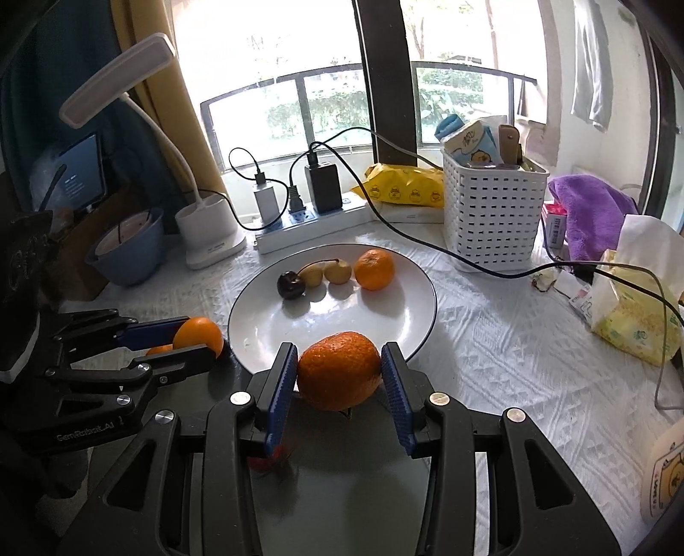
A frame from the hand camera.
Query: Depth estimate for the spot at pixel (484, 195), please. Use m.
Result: 0.202 meters
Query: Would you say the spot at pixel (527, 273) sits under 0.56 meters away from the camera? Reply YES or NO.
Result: YES
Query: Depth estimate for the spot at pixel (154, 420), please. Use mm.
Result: 58 millimeters
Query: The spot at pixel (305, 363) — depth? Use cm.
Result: 11.4 centimeters
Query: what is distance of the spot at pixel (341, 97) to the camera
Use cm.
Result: 146.7 centimeters
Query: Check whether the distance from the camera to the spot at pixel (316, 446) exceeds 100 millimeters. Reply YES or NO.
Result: YES
